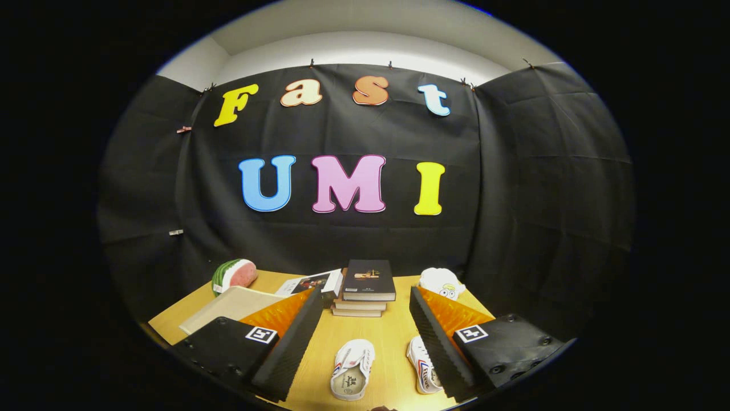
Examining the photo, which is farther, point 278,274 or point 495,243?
point 495,243

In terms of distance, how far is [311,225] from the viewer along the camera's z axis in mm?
890

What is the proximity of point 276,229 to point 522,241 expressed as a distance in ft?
4.294

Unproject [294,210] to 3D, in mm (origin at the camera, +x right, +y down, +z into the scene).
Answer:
(-368, -11, 872)

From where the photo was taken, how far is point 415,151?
3.001 feet

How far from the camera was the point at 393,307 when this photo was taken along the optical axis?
0.573 metres

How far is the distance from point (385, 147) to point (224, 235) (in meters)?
1.038

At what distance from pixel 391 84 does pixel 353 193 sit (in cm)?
79.7

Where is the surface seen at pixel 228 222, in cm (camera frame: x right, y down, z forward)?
(-76.8, 5.9, 81.1)

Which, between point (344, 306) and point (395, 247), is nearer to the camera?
point (344, 306)

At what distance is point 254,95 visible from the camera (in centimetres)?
73.4

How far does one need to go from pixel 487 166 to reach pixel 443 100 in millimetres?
558

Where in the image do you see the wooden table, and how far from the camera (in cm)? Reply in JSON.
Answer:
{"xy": [393, 337], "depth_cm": 41.9}

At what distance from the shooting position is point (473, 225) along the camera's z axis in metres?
1.018

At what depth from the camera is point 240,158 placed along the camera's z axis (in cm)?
79.0

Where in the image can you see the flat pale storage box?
(228,307)

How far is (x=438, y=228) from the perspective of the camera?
98.0cm

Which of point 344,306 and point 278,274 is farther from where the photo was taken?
point 278,274

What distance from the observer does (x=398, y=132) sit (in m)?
0.892
